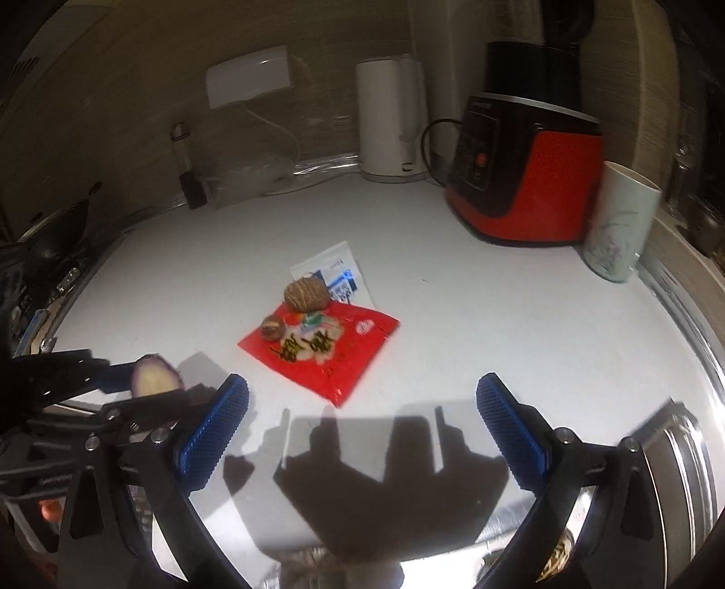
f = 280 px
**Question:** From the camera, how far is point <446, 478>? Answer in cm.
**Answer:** ~14.4 cm

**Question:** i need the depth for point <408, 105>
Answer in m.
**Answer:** ~0.385 m

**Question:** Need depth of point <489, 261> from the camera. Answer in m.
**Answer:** ~0.301 m

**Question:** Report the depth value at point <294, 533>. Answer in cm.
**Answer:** ~12.3 cm

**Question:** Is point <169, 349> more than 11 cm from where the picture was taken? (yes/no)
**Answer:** yes

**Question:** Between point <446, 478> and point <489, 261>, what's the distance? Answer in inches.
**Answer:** ~9.5 in

